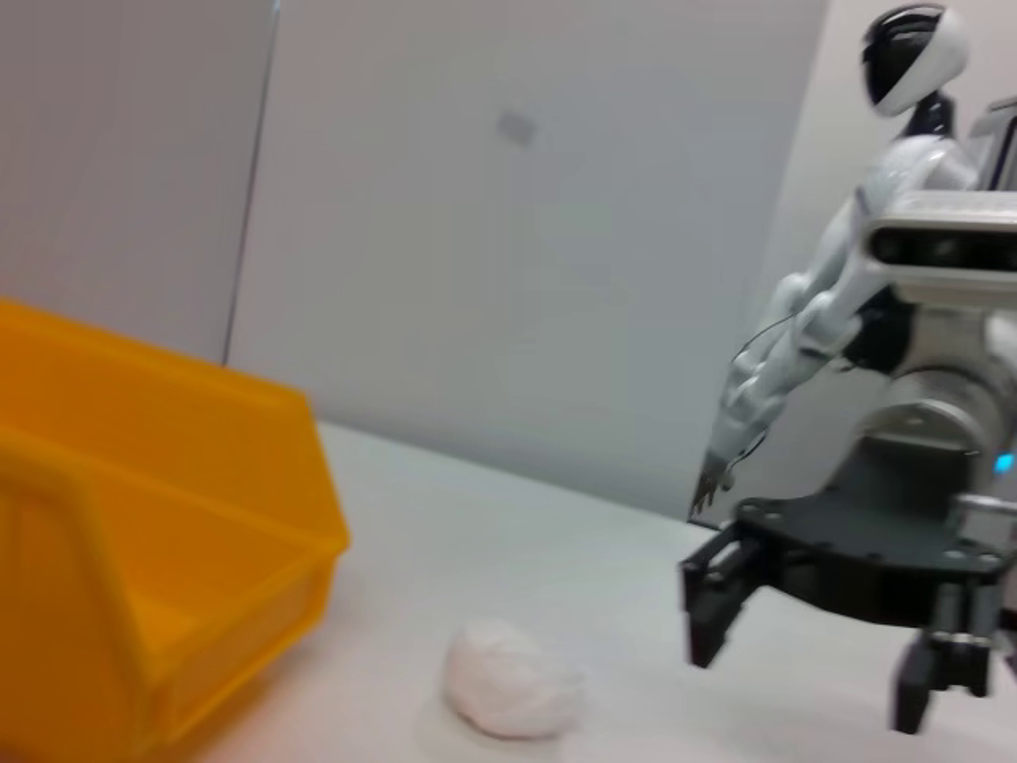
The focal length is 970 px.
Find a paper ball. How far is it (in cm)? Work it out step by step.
Location: (512, 682)
Endpoints: (488, 734), (535, 640)
Size in pixels = √((535 - 488)² + (734 - 640)²) = 105 px
Real size ≈ 4.3 cm
Distance from the camera = focal length · real size / size in pixels = 970 · 4.3 / 105 = 39.7 cm
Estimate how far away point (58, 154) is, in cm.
71.5
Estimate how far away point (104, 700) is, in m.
0.311
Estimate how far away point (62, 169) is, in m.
0.722
